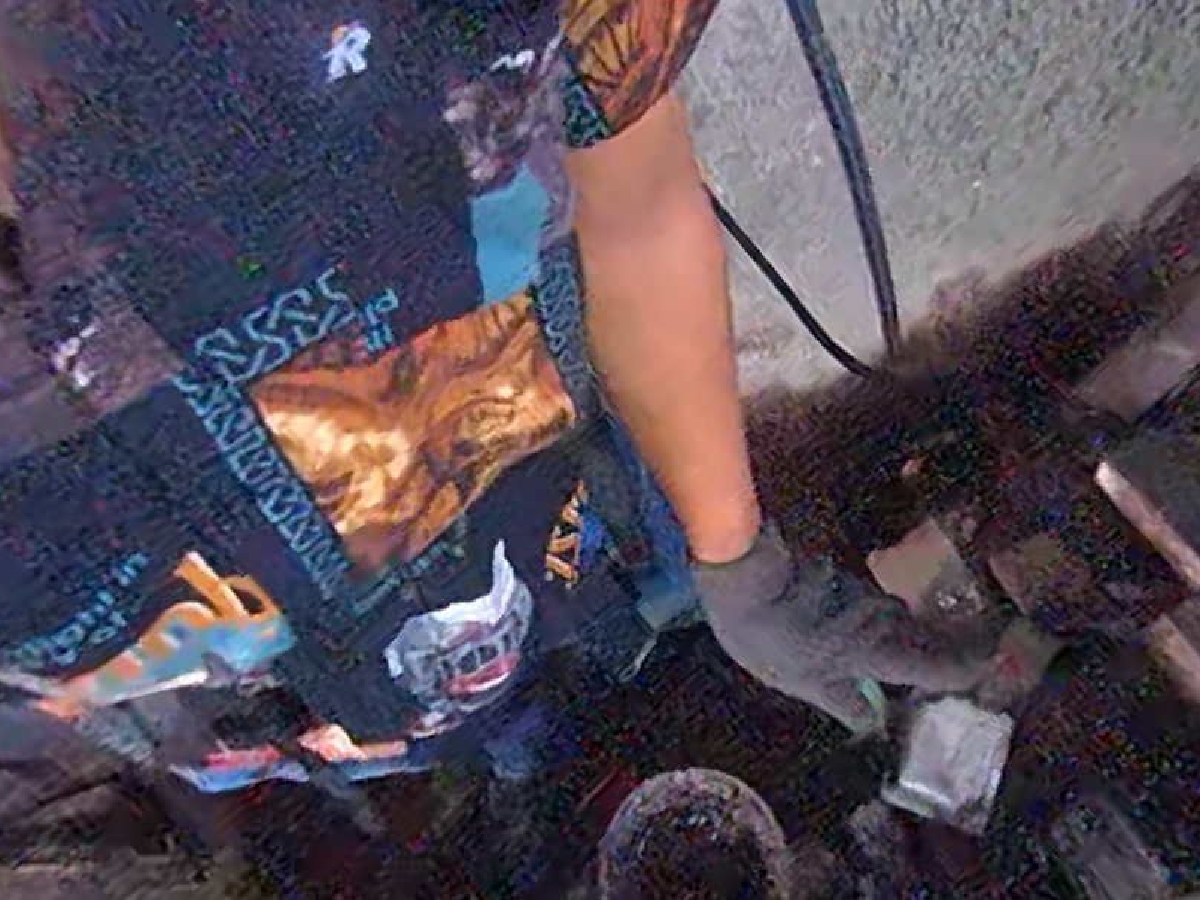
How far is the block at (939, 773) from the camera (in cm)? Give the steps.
Edges: (968, 698), (930, 820)
True size ~ 8.7 cm
Apparent size = sqrt((968 - 930)**2 + (820 - 698)**2) = 128 px
Focal length ~ 970 px
Depth = focal length * true size / apparent size = 970 * 8.7 / 128 = 65.9 cm
